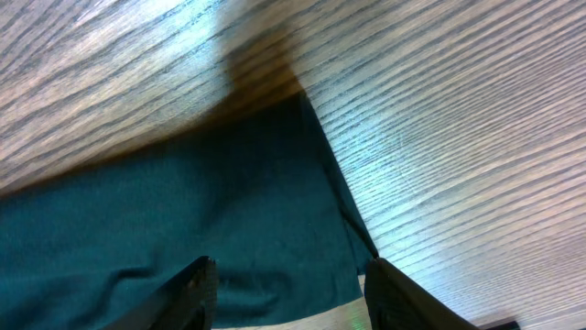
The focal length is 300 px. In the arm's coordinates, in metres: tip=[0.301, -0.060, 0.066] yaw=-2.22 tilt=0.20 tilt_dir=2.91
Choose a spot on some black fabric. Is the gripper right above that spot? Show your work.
Black fabric: pixel (231, 193)
Where the gripper would land: (279, 153)
Gap right in the picture ≈ -0.027 m
Gap up in the picture ≈ -0.024 m
Picture right, in the arm's axes = (cos(yaw), sin(yaw)) = (cos(-2.22), sin(-2.22)) = (-0.605, -0.797)
Picture up, in the arm's axes = (-sin(yaw), cos(yaw)) = (0.797, -0.605)
Move = gap right × picture right + gap up × picture up = -0.027 × (-0.605, -0.797) + (-0.024) × (0.797, -0.605) = (-0.003, 0.036) m
New position = tip + move = (0.301, -0.060) + (-0.003, 0.036) = (0.298, -0.024) m
Length of the move = √((-0.003)² + 0.036²) = 0.036 m
Lined up (within 0.02 m)? 0.036 ≥ 0.02, so no
